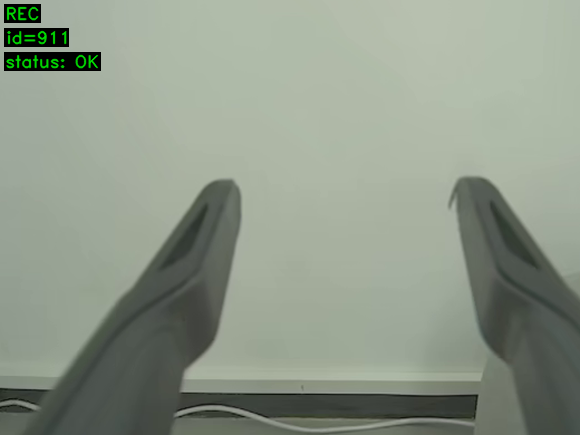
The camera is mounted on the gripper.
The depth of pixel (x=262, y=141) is 530 mm.
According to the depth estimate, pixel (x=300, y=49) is 481 mm from the camera.
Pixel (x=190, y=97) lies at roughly 518 mm from the camera.
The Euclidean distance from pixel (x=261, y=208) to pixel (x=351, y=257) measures 107 mm.
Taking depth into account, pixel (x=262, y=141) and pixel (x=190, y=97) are 79 mm apart.
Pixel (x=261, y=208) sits 566 mm from the camera.
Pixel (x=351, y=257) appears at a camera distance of 579 mm.
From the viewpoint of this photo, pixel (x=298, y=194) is 553 mm away.
